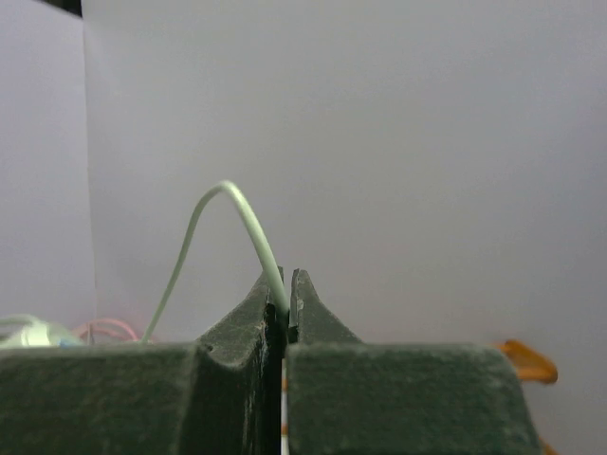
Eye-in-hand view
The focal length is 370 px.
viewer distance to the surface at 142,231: 914 mm
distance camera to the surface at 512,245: 640 mm
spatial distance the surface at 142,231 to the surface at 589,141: 926 mm
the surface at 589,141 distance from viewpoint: 582 mm
